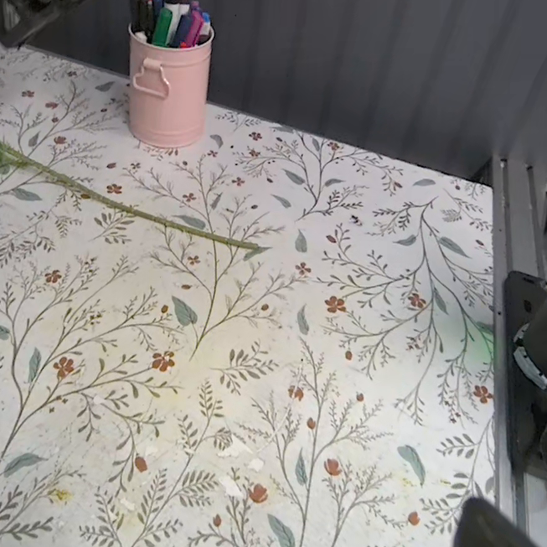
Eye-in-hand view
> Before I do anything, I need to know how wide the pink pen cup is. Round it.
Approx. 3 inches
